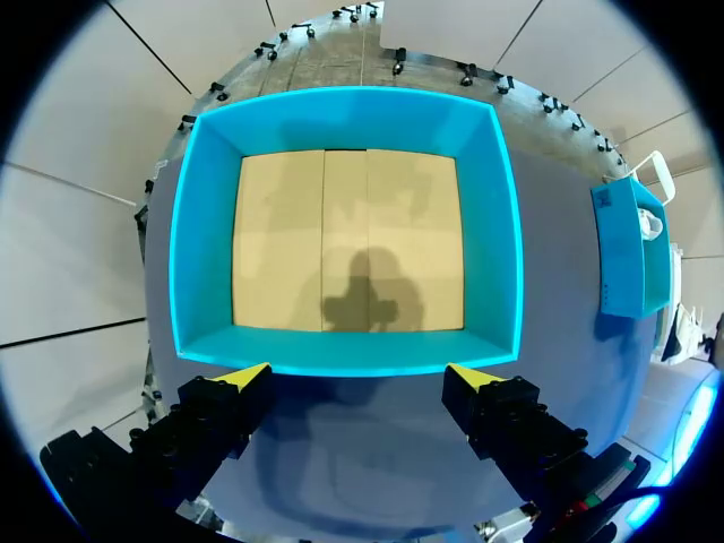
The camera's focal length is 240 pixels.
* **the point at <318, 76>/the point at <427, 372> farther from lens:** point at <318, 76>
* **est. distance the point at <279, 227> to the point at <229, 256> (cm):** 9
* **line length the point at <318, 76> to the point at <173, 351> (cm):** 167
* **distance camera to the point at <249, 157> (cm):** 34
